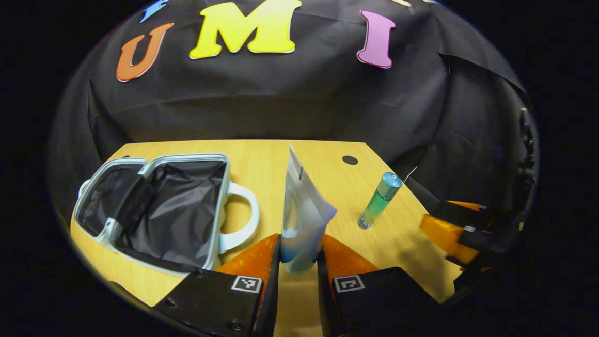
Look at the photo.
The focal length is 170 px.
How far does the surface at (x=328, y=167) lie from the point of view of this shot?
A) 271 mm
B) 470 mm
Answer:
B
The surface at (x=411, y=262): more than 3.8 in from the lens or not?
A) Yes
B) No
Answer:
A
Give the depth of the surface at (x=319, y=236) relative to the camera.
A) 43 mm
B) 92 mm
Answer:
B
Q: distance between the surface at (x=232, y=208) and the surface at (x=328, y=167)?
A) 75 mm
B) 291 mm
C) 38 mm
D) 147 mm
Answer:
B
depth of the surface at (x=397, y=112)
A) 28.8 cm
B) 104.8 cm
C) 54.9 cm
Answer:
C
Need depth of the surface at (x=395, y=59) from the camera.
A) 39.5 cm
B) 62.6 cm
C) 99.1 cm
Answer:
A
